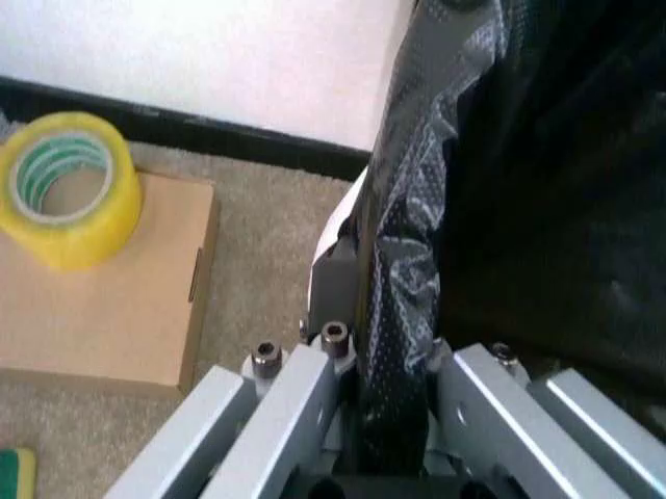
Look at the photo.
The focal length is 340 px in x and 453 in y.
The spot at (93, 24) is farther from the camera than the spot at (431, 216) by twenty-nine centimetres.
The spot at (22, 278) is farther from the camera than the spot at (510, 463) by twenty-six centimetres.
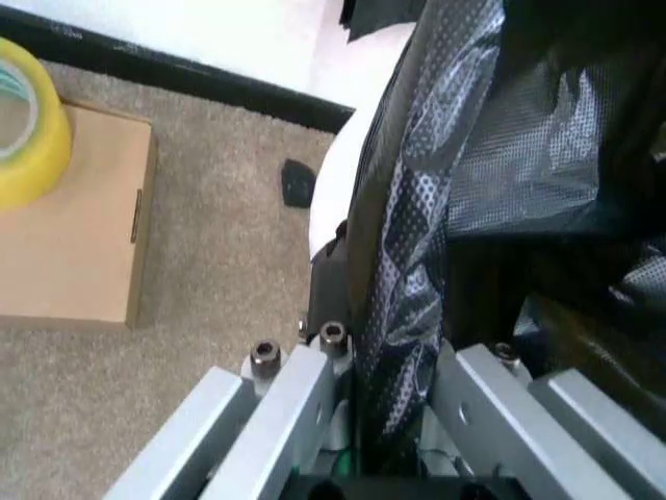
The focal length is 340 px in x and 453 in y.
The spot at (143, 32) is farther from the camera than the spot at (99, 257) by seven centimetres.
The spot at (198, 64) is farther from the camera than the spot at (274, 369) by thirty-eight centimetres.
